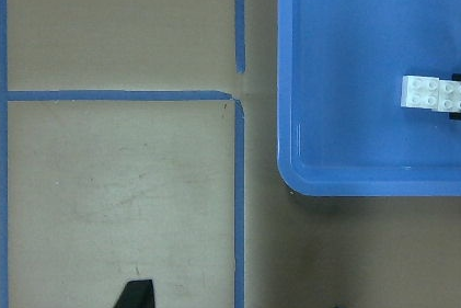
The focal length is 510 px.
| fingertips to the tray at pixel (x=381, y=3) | Right by 9.8 cm, up by 11.7 cm, forward by 38.7 cm. |
